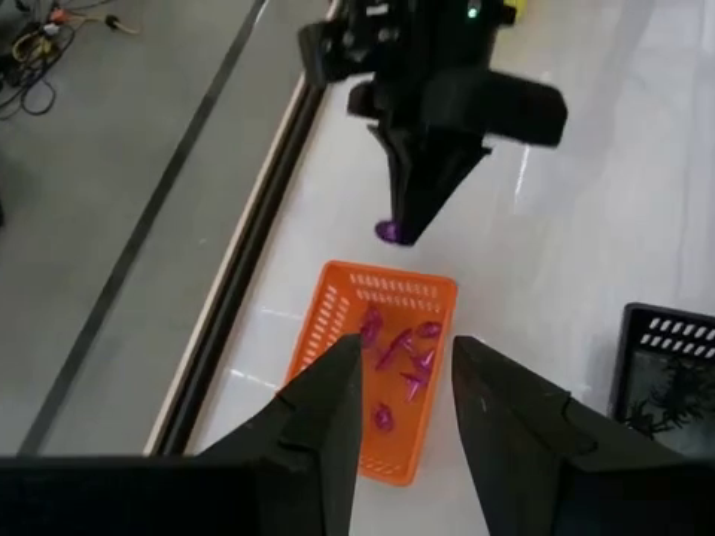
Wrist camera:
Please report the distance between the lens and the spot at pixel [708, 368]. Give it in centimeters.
around 33.8 centimeters
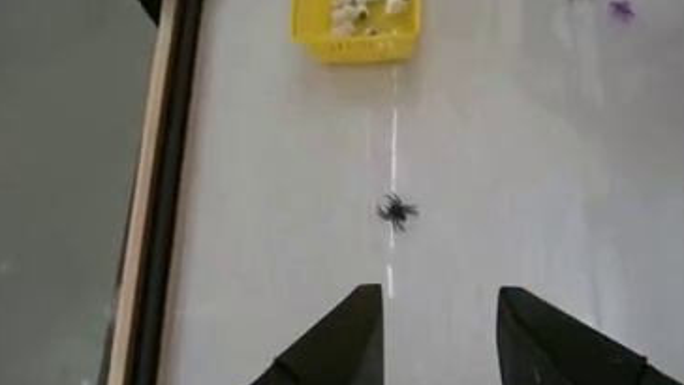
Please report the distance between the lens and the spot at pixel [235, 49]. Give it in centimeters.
around 60.4 centimeters
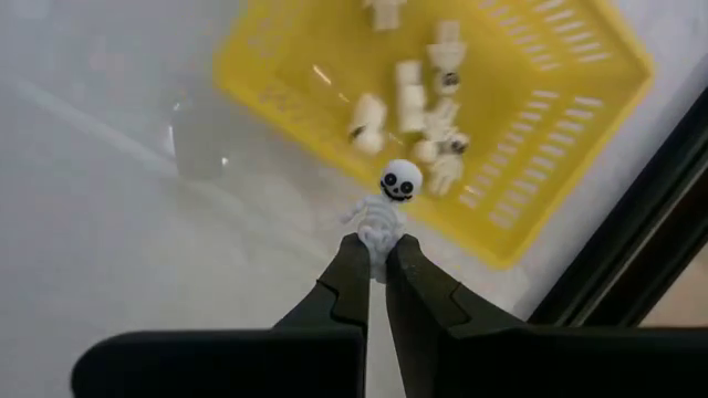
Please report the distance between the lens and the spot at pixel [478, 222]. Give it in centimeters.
around 18.9 centimeters
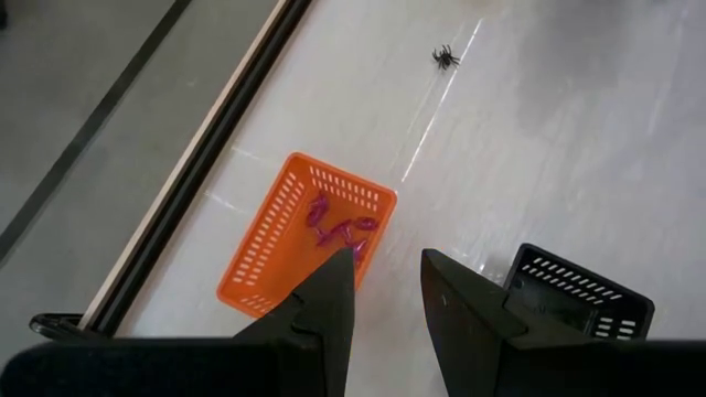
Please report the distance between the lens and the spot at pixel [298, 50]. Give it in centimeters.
around 45.1 centimeters
